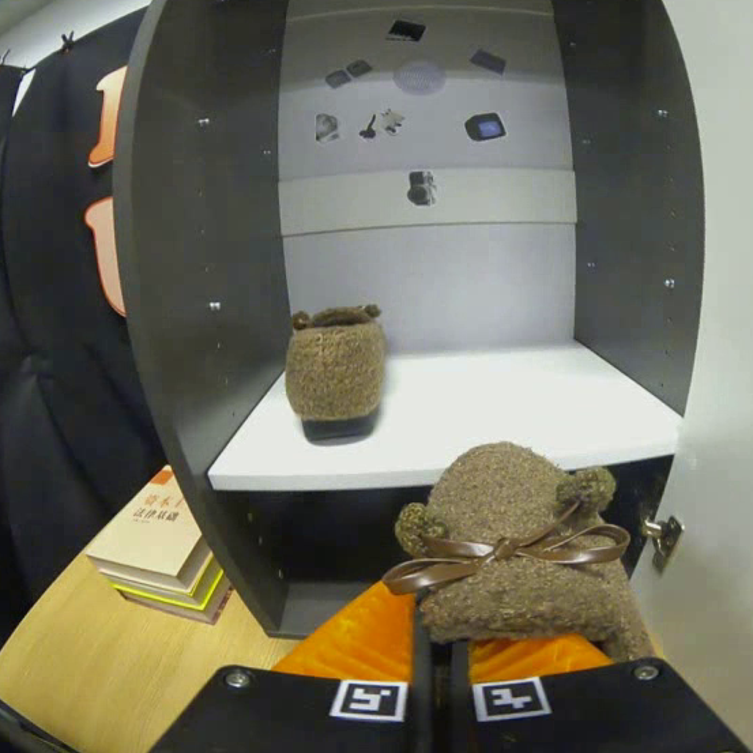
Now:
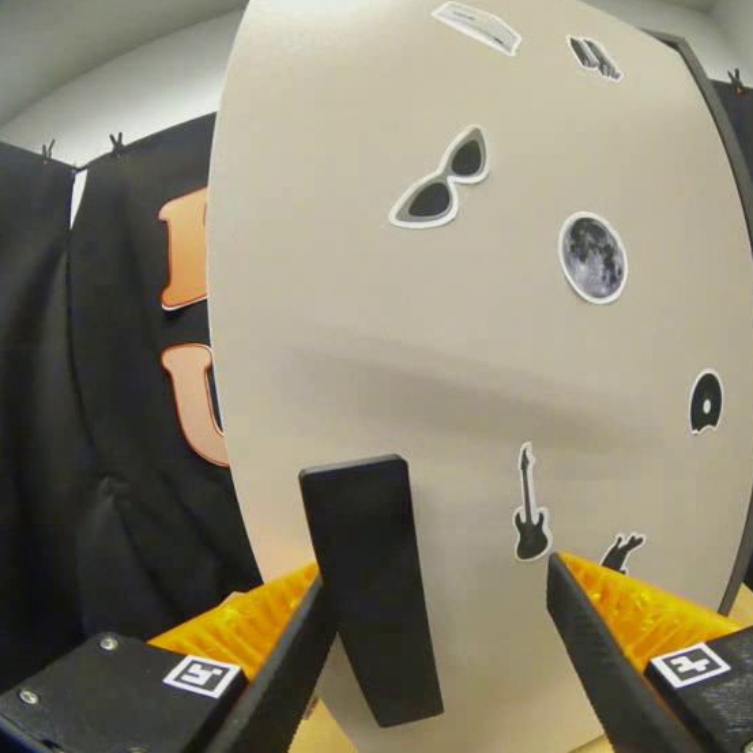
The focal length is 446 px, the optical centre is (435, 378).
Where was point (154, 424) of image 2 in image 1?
[77, 290]
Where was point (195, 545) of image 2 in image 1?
[119, 422]
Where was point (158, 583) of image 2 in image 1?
[83, 467]
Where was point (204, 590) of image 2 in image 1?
[127, 470]
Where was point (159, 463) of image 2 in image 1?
[82, 334]
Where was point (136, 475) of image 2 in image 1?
[57, 347]
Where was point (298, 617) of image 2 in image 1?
on the gripper
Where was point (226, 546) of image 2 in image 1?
[146, 419]
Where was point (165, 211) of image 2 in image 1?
[102, 83]
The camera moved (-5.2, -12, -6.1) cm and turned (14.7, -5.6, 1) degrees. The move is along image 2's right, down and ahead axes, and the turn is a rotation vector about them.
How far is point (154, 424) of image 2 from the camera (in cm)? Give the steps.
Same point in image 1: (77, 290)
Lens distortion: too large to triangulate
Depth ≈ 78.8 cm
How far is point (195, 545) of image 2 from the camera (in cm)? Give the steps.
Same point in image 1: (119, 422)
Lens distortion: too large to triangulate
Depth ≈ 80.3 cm
